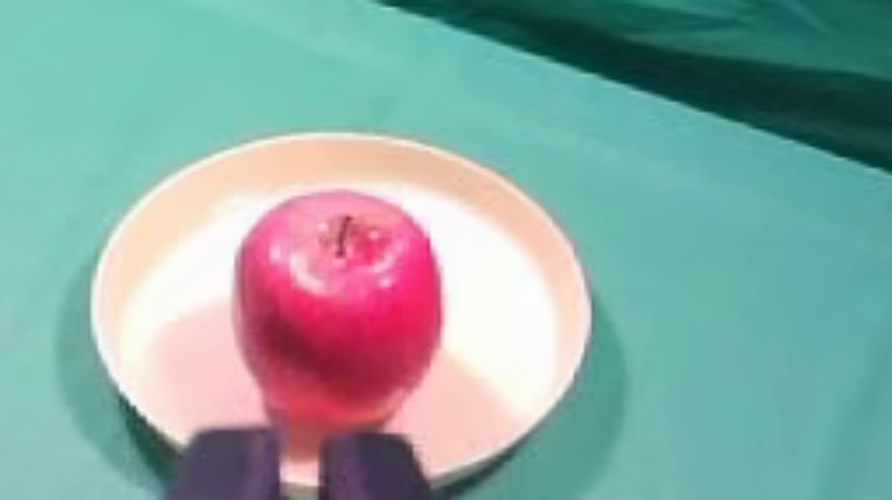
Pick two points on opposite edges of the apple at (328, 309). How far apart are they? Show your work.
Real size ≈ 7.3 cm
Opposite edges: (232, 309), (442, 309)
Apparent size = 442 − 232 = 210 px
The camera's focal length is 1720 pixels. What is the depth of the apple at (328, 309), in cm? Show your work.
Distance = focal length × real size / apparent size = 1720 × 7.3 / 210 = 59.8 cm
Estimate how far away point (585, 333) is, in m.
0.633
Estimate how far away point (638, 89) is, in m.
0.827
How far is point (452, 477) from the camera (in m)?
0.592
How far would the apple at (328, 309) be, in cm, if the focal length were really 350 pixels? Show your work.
Distance = focal length × real size / apparent size = 350 × 7.3 / 210 = 12.2 cm
